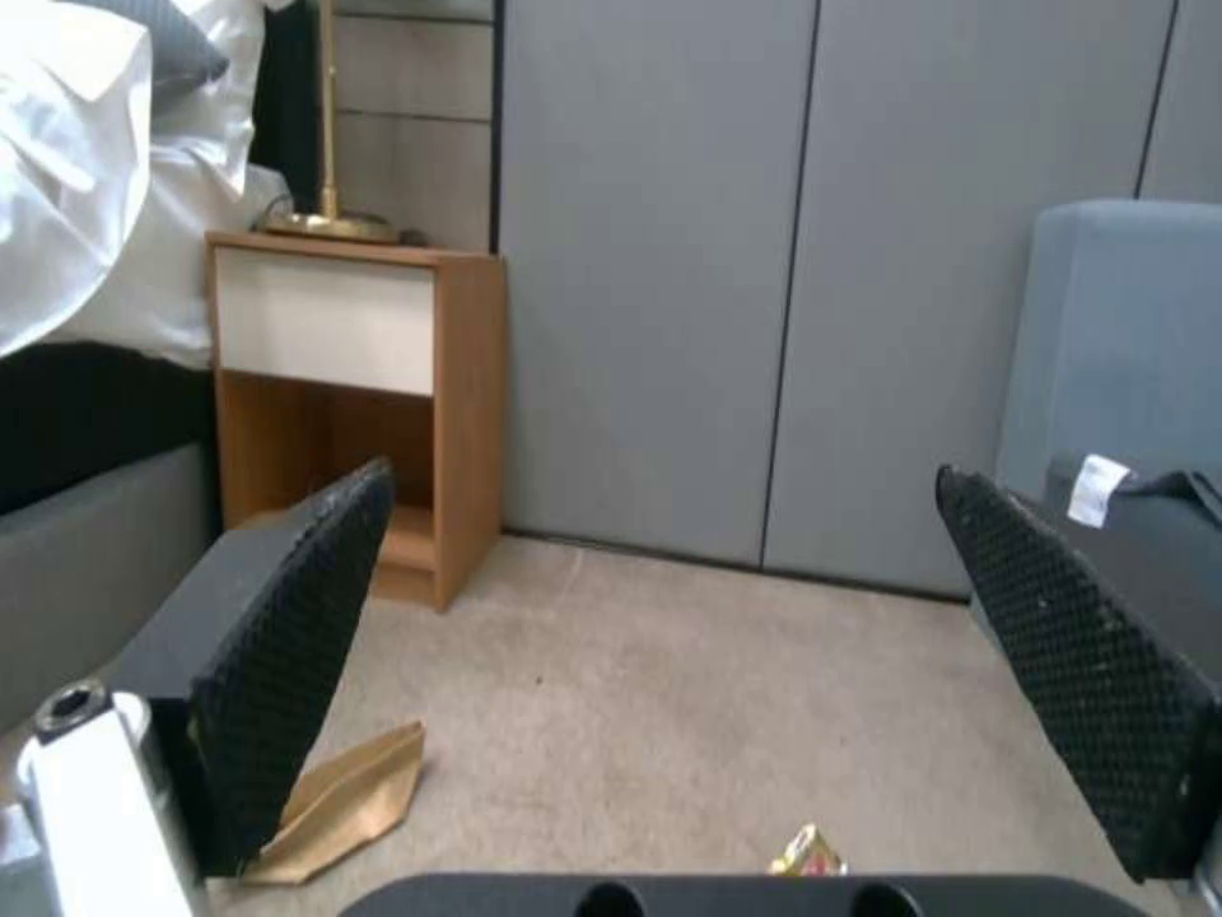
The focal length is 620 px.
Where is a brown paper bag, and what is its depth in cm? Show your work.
Pixel: (345, 803)
Edge pixels: (313, 769), (361, 847)
Size in the image = sqrt((361 - 313)^2 + (847 - 769)^2) = 92 px
Real size ≈ 9.3 cm
Distance from the camera = focal length * real size / size in the image = 620 * 9.3 / 92 = 62.7 cm
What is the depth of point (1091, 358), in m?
0.913
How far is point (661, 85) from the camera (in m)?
1.128
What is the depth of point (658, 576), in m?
1.201
